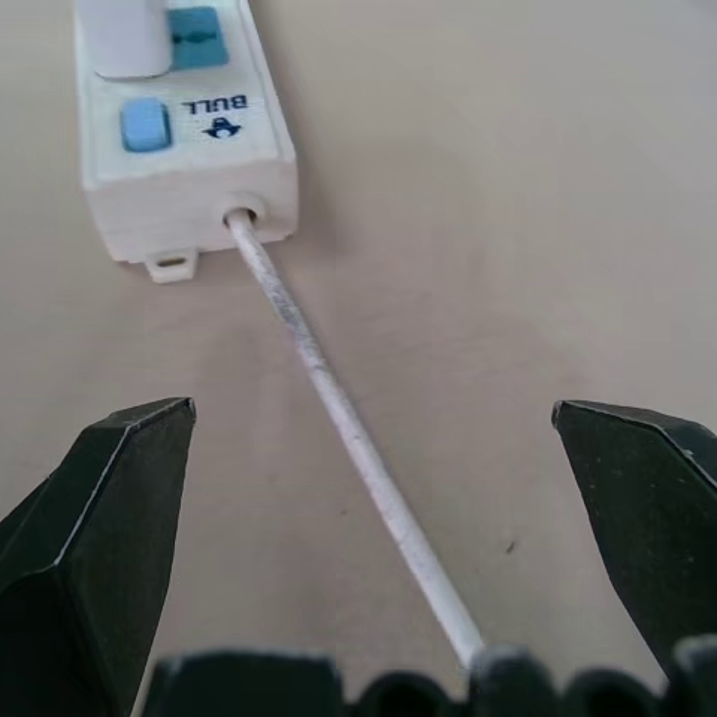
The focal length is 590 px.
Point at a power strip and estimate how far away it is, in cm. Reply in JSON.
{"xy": [188, 145], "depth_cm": 16.6}
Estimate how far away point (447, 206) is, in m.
0.206
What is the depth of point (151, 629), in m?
0.077
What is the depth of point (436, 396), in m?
0.164
